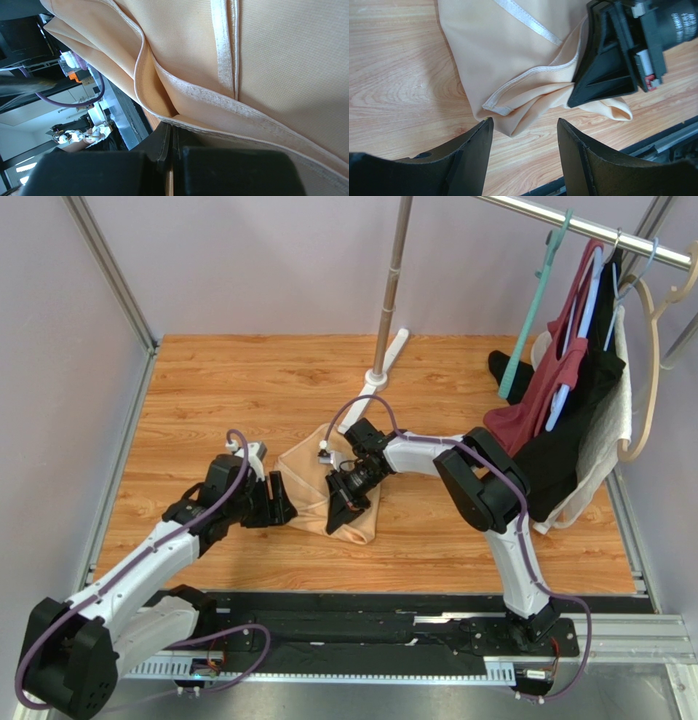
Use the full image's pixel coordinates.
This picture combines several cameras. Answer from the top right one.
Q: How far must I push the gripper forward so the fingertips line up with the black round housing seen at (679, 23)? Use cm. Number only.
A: 6.8
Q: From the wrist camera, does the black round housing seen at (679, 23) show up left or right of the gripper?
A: right
